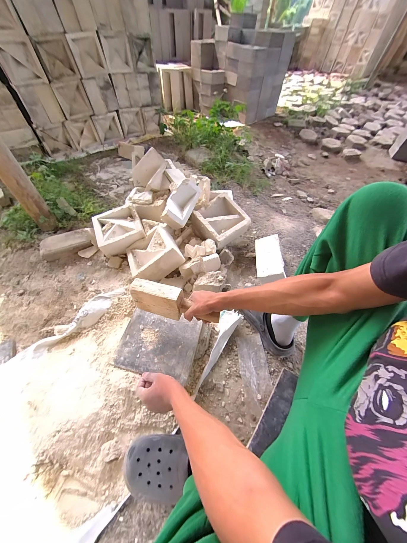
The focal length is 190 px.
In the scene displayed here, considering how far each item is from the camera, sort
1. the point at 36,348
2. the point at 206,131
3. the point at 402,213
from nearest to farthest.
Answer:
the point at 402,213 < the point at 36,348 < the point at 206,131

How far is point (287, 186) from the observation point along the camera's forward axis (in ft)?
5.606

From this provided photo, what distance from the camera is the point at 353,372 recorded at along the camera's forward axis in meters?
0.301

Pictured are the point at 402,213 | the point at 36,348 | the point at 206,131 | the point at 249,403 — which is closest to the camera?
the point at 402,213

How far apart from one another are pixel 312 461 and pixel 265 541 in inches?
5.16

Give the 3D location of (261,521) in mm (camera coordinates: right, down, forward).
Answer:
(52, 226, 172)

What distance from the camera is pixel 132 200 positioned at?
0.961 meters

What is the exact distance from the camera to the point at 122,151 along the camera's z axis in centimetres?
141.2

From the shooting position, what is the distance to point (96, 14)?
1.031m

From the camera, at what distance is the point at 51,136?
4.355ft

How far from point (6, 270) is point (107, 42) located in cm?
144.1

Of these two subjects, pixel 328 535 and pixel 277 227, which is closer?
pixel 328 535

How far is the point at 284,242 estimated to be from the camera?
0.944m

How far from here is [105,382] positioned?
0.539 metres

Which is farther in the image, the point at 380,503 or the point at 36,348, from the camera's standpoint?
the point at 36,348

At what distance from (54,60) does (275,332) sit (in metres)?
1.839

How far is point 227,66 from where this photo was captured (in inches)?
75.56

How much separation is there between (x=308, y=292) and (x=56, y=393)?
2.327 feet

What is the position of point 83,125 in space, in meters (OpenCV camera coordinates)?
(-0.893, -1.087, 1.415)

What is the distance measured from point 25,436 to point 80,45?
186.1 centimetres

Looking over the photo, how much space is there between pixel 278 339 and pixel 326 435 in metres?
0.343

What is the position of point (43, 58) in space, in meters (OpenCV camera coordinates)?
(-0.898, -1.197, 1.066)

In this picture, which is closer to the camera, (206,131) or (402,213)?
(402,213)
